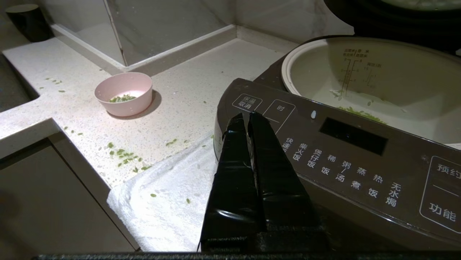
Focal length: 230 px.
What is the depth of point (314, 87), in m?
0.383
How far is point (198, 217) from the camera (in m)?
0.322
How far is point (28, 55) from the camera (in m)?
0.713
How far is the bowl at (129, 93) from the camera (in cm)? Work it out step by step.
Physical span ≈ 12.2 cm
Edges: (94, 95), (151, 93)
Span in the image = sqrt((151 - 94)^2 + (95 - 93)^2) = 57 px
Depth = focal length * physical span / span in the image = 230 * 12.2 / 57 = 49.2 cm
